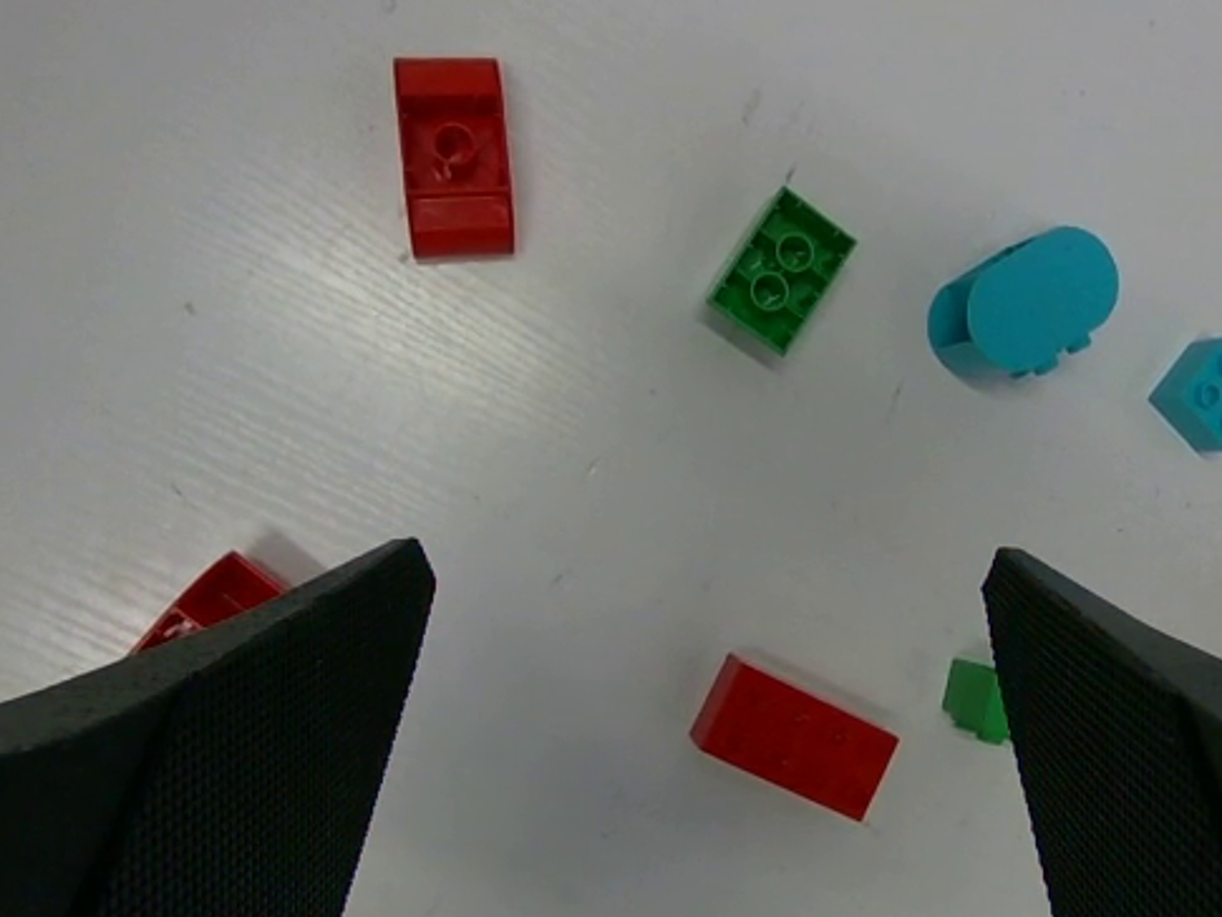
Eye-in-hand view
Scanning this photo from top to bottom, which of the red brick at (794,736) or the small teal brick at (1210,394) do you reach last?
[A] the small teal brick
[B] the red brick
[B]
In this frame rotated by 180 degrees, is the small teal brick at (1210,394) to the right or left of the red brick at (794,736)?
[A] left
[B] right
[A]
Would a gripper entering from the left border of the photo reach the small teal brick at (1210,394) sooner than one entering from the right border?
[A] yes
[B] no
[B]
